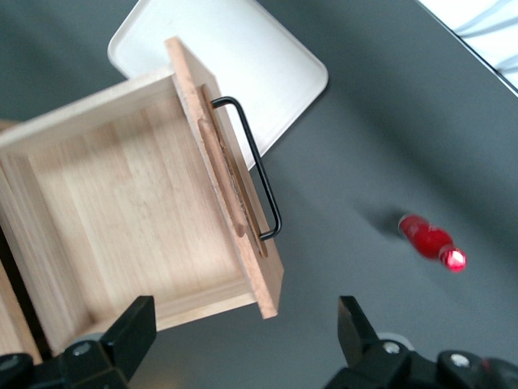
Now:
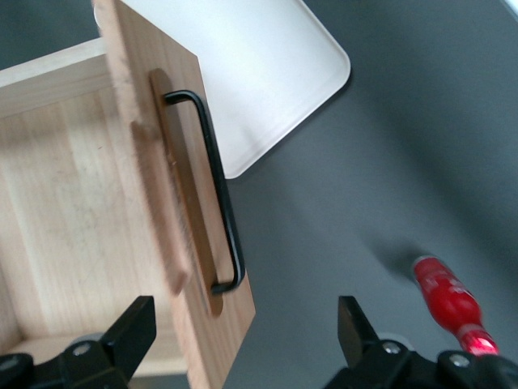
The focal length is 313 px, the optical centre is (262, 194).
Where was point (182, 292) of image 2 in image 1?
[245, 234]
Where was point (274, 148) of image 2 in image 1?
[274, 145]
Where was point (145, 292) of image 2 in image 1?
[195, 262]
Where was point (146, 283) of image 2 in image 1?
[197, 254]
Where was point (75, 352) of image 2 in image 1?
on the gripper
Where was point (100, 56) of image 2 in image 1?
[162, 79]
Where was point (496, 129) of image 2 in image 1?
[443, 108]
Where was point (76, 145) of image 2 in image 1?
[129, 153]
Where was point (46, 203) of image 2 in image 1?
[106, 204]
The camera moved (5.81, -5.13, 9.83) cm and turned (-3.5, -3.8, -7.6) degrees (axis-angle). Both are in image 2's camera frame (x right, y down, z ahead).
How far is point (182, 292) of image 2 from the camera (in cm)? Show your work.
Match in image 1: (245, 234)
Lens distortion: small
Without the rotation = (245, 234) rotated by (3.5, 3.8, 7.6) degrees = (262, 213)
Parallax in x = 262 - 182 = 80 px
Pixels from centre = 262 - 262 = 0 px
Depth = (focal length * move right - pixels from centre * move ahead) / parallax = (313 * 5.81 - 0 * 9.83) / 80 = (1818.53 - 0) / 80 = 1818.53 / 80 = 22.7 cm
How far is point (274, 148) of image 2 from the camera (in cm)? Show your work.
Match in image 1: (274, 145)
Lens distortion: small
Without the rotation = (274, 145) rotated by (3.5, 3.8, 7.6) degrees = (303, 128)
Parallax in x = 303 - 274 = 29 px
Pixels from centre = 303 - 262 = 41 px
Depth = (focal length * move right - pixels from centre * move ahead) / parallax = (313 * 5.81 - 41 * 9.83) / 29 = (1818.53 - 403.03) / 29 = 1415.5 / 29 = 48.8 cm
